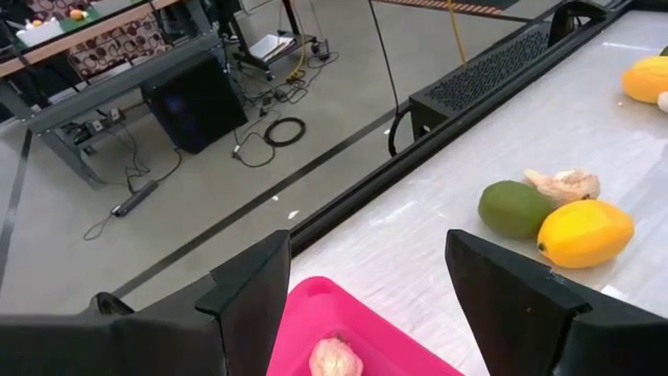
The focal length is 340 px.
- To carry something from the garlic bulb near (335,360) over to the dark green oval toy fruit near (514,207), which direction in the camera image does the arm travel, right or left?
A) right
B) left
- A
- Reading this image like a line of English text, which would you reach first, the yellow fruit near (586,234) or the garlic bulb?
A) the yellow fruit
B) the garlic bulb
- B
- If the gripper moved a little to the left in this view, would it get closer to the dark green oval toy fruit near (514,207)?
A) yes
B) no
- B
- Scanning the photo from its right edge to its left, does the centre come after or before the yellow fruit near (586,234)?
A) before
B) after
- B
